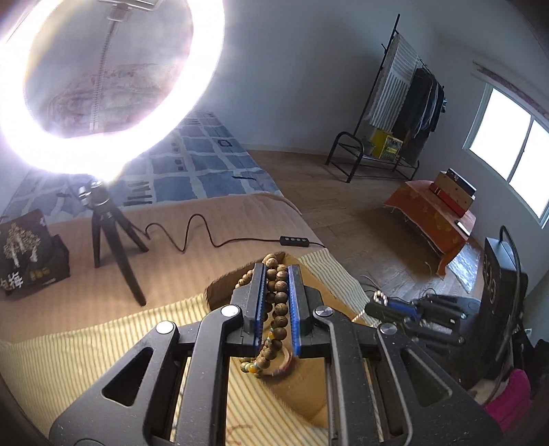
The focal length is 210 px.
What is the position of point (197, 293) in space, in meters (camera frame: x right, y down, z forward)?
(-0.132, 0.130, 0.328)

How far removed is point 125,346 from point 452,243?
1.71 meters

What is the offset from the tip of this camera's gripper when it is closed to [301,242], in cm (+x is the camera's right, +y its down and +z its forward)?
(6.3, 2.4, 35.5)

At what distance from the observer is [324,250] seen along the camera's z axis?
1.597 feet

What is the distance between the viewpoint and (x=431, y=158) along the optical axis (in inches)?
89.25

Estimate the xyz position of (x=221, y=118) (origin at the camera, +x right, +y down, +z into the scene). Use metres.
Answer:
(-0.399, -0.742, 1.439)

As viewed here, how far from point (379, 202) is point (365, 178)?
43.4cm

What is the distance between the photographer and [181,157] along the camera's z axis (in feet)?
2.31

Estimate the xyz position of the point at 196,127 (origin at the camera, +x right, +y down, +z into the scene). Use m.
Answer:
(-0.418, -0.474, 0.999)

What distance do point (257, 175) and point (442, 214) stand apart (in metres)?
1.34

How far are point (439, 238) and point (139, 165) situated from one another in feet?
5.85

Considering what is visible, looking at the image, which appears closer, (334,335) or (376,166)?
(334,335)

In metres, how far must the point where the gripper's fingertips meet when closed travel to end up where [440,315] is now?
0.19

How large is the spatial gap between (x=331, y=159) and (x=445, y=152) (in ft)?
5.67

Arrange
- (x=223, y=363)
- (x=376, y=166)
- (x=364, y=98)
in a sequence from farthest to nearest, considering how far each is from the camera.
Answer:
(x=376, y=166) → (x=364, y=98) → (x=223, y=363)

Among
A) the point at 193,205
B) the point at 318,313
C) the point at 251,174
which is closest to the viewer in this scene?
the point at 318,313

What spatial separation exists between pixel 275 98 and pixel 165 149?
3.737ft

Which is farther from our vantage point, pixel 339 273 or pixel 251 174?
pixel 251 174

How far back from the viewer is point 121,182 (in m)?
0.50

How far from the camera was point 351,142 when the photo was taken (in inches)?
77.21

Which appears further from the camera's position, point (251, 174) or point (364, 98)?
point (364, 98)

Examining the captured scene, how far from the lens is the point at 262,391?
0.22 metres

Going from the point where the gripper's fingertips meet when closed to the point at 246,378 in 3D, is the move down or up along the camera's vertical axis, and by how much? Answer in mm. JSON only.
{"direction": "down", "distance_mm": 195}

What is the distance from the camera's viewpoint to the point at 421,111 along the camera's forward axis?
1521mm

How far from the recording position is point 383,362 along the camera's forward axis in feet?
0.17

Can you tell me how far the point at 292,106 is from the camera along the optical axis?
164.2cm

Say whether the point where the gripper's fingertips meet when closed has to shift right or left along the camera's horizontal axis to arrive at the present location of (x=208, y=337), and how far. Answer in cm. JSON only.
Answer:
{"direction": "left", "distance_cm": 2.2}
